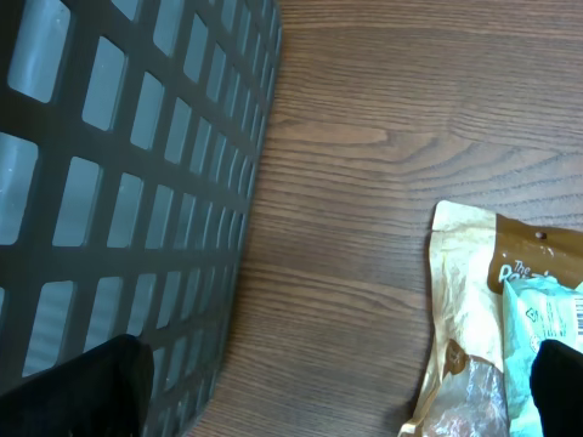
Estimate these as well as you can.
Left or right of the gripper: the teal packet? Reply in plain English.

Right, that's it.

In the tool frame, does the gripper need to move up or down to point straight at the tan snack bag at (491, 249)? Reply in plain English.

It's down.

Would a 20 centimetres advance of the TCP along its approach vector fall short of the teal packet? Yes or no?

No

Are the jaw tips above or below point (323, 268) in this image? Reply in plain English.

In the image, the jaw tips are below point (323, 268).

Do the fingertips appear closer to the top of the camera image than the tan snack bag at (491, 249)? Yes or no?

No.

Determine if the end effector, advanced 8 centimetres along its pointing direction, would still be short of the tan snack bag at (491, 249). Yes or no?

Yes

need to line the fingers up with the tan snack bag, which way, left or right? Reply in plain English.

Right for the tan snack bag.

